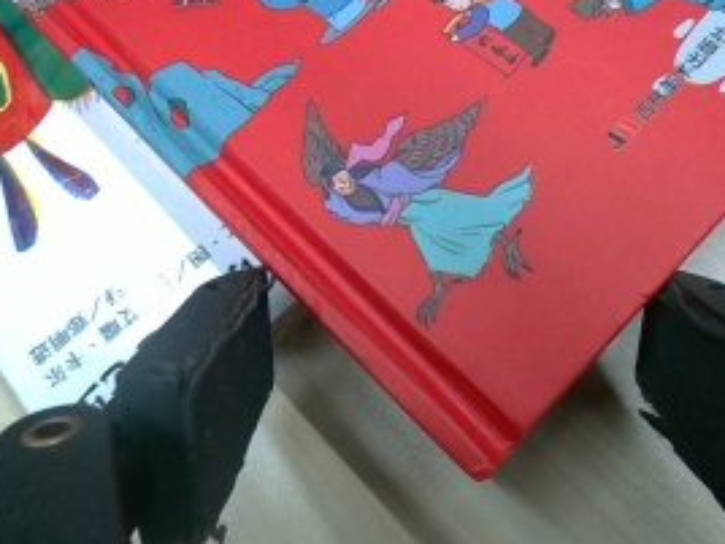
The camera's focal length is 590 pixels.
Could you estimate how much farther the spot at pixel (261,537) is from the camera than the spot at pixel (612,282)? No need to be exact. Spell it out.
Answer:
one inch
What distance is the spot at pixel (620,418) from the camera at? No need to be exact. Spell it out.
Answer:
four inches
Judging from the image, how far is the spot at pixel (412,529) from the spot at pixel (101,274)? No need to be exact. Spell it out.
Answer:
three inches
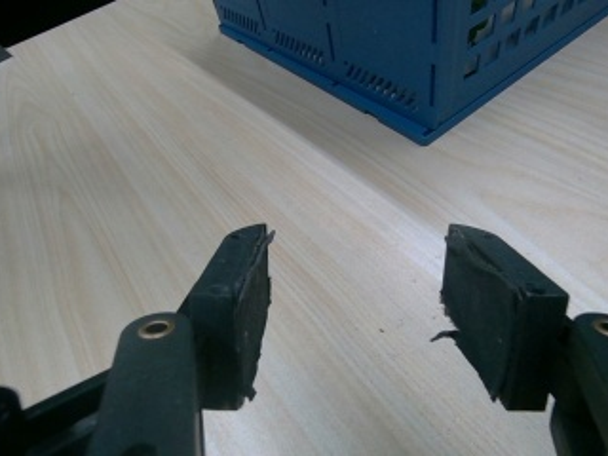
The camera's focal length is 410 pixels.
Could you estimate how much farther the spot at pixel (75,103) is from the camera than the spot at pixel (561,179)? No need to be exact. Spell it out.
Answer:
six inches
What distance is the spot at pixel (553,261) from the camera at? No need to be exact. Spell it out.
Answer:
seven inches
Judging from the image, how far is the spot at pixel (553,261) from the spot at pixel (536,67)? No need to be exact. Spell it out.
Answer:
six inches
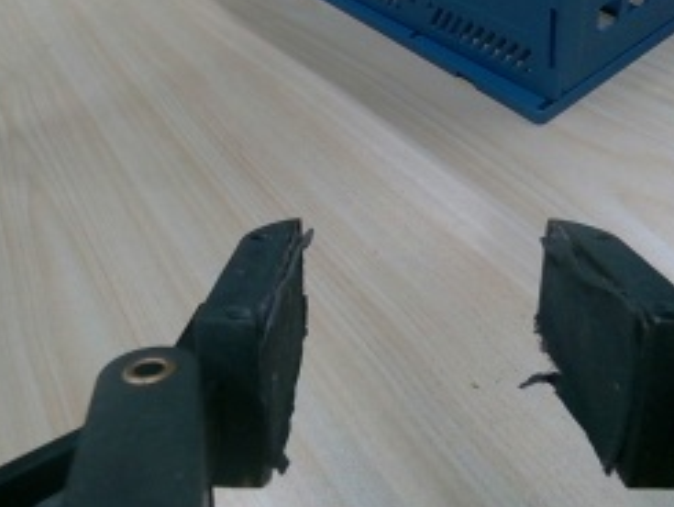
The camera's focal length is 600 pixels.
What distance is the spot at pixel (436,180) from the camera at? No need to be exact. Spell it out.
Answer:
nine inches
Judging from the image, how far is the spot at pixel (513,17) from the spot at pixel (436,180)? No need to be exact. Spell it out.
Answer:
three inches
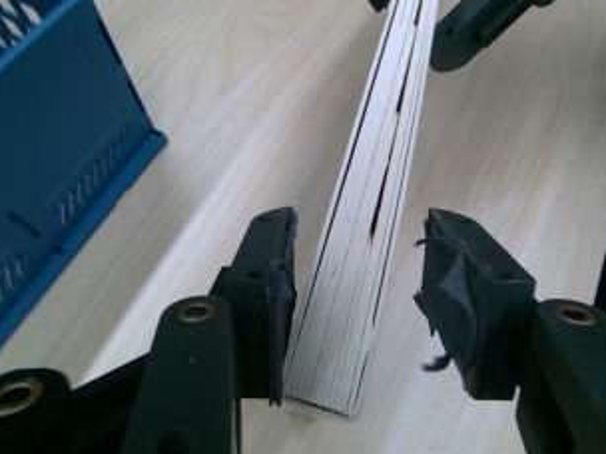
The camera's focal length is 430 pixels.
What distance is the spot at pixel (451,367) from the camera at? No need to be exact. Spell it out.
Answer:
eight inches
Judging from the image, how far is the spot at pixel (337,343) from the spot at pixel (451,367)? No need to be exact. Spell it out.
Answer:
four inches
